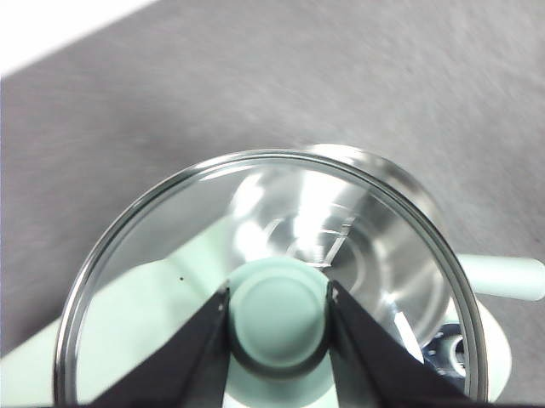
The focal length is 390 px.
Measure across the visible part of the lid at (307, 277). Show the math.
Actual span: about 15.3 cm
Opposite edges: (77, 277), (465, 277)
Span in the image = 465 - 77 = 388 px
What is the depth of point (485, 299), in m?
0.396
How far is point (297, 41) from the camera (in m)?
0.502
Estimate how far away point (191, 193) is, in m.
0.167
